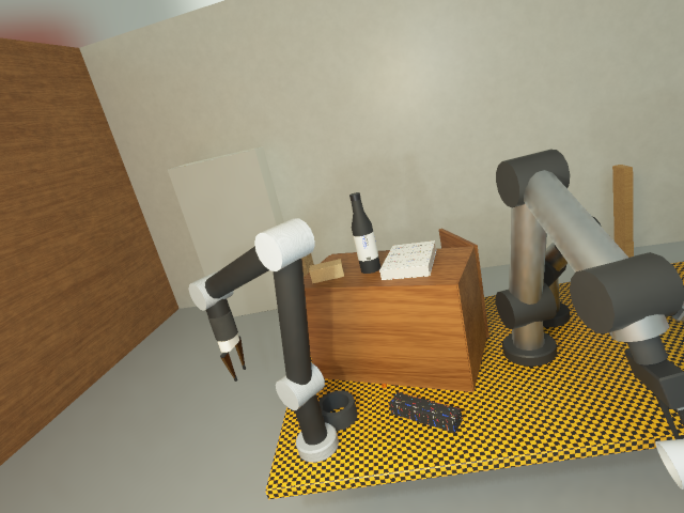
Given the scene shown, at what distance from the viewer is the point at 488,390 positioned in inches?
44.54

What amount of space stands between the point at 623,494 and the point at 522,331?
35.82 inches

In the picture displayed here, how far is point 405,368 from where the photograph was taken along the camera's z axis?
1.202 meters

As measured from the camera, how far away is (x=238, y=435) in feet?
7.633

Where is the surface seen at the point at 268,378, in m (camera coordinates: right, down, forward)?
(-0.478, 0.799, 2.788)

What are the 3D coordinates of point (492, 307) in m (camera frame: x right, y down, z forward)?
(0.540, 0.183, 1.536)

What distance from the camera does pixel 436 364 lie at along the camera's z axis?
115.5 centimetres

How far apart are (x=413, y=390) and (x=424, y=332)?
189 mm

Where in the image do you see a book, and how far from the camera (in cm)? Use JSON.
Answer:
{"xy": [408, 261], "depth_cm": 117.4}

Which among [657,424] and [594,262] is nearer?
[594,262]

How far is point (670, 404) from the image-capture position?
2.157 feet

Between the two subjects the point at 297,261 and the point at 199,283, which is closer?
the point at 297,261

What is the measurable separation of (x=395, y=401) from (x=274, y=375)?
6.029ft

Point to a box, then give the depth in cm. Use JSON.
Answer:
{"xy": [426, 412], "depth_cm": 105.4}

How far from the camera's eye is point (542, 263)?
108.2cm

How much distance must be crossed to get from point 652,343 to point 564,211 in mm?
279

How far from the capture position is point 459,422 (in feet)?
3.389

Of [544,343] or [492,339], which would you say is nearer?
[544,343]

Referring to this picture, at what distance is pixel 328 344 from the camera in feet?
4.229
